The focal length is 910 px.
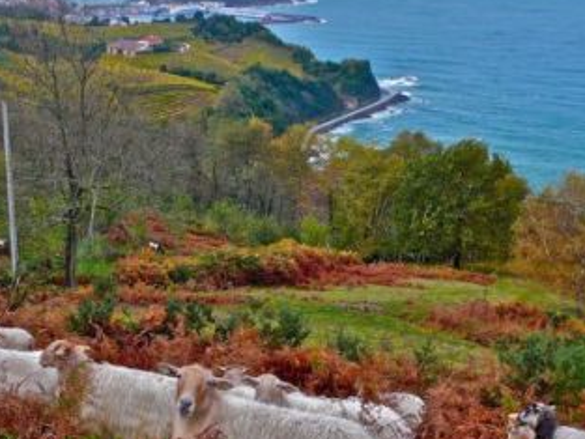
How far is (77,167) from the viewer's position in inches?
1107

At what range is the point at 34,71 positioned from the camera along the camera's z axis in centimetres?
2784

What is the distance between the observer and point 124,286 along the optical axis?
95.8 ft

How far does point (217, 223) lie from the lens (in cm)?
5996

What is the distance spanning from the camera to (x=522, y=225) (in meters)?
46.7

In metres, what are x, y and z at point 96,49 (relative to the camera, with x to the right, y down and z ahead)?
(-6.43, -5.58, 29.14)

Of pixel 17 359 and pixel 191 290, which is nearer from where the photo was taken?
pixel 17 359

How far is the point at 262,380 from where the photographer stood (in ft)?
35.5

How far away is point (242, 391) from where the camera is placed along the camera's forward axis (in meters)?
10.5

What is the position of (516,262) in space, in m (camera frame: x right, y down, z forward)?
(11.17, 2.13, 46.39)

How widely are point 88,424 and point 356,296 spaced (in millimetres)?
22120

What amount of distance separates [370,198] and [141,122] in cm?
1793

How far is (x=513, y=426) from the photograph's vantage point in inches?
455

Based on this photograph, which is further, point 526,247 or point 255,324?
point 526,247

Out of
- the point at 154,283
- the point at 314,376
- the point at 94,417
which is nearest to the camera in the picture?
the point at 94,417

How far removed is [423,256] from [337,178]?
2545 centimetres

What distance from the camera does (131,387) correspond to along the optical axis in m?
10.3

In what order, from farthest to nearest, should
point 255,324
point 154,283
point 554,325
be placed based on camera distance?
point 154,283 > point 554,325 > point 255,324

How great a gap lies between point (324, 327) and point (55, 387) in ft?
49.0

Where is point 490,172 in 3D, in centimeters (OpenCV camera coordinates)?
(1089, -260, 5091)

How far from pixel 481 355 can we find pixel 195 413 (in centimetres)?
1378

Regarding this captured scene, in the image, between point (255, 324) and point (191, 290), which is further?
point (191, 290)

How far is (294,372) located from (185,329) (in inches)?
106
